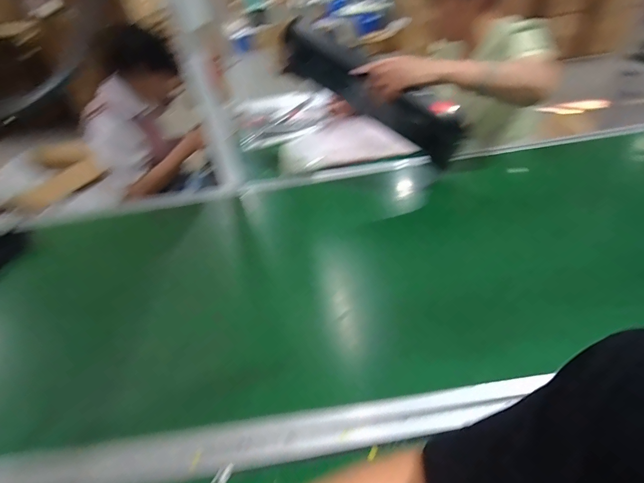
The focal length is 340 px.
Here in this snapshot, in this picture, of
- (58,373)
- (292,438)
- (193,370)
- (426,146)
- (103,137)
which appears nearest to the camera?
(292,438)

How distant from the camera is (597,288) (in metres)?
0.61

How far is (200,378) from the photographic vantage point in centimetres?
53.4

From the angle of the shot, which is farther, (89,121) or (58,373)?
(89,121)

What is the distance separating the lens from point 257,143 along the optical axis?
1155 mm

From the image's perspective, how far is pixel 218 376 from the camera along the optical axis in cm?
54.9

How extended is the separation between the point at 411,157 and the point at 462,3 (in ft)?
1.49

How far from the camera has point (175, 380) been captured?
1.680 ft

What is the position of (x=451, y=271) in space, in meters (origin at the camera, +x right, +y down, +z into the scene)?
(0.292, 0.068, 0.776)

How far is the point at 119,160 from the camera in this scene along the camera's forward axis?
112.1cm

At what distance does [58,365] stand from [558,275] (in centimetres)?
91.4

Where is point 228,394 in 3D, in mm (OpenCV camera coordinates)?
(-149, 242, 542)

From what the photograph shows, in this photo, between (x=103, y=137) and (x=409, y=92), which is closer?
(x=409, y=92)

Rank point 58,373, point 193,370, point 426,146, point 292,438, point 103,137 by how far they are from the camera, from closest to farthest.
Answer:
point 292,438 < point 193,370 < point 58,373 < point 426,146 < point 103,137

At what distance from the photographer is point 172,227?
0.83 m

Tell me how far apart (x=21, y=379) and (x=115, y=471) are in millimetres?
323

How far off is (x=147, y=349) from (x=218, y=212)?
1.371 ft

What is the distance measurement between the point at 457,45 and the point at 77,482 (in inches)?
50.41

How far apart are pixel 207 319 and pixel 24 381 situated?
310 mm

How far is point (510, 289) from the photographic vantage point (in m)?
0.70

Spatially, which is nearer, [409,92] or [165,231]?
[409,92]

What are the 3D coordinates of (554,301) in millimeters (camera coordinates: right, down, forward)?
(437, 114, 643)

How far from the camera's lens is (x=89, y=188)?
1530mm
